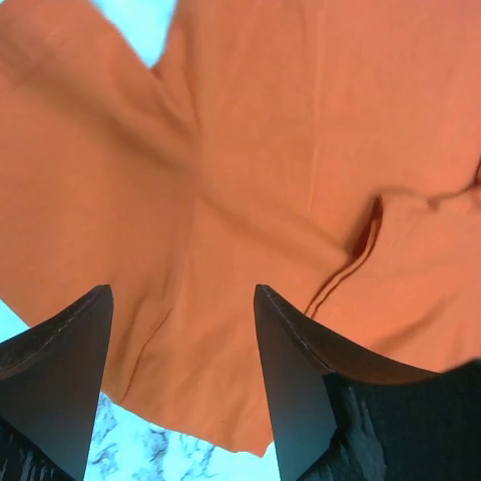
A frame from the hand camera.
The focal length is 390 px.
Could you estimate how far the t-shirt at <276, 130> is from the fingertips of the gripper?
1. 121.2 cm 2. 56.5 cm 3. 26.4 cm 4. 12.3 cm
4
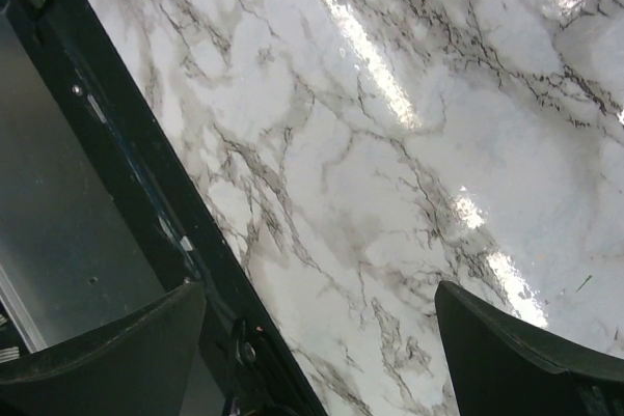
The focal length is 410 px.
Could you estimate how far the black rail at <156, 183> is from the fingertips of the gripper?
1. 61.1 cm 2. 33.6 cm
2
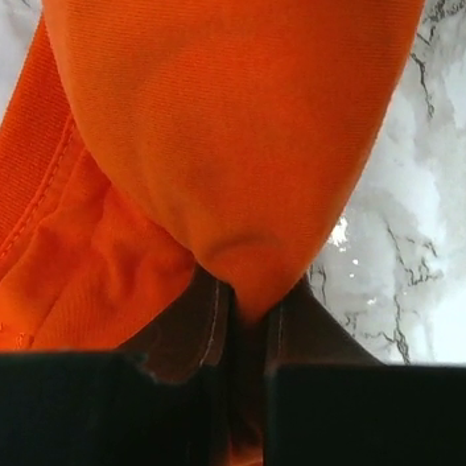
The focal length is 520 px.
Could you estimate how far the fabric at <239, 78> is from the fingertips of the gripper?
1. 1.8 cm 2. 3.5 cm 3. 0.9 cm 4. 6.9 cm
4
